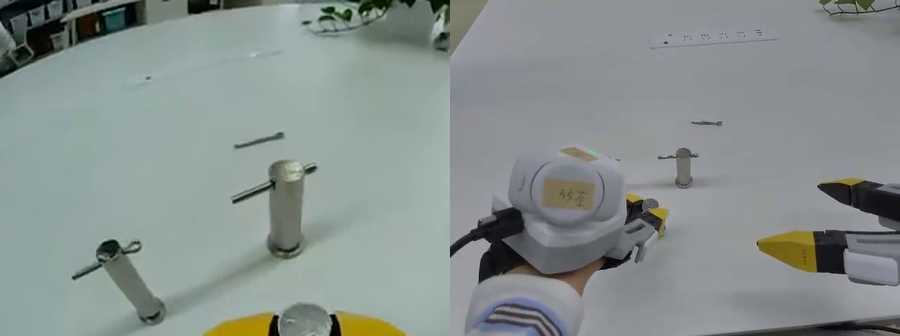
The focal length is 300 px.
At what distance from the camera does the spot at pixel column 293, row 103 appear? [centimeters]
36.3

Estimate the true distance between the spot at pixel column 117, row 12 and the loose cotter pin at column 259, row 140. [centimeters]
500.2

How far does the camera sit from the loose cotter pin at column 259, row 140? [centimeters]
30.0

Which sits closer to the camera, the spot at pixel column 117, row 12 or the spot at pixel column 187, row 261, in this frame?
spot at pixel column 187, row 261

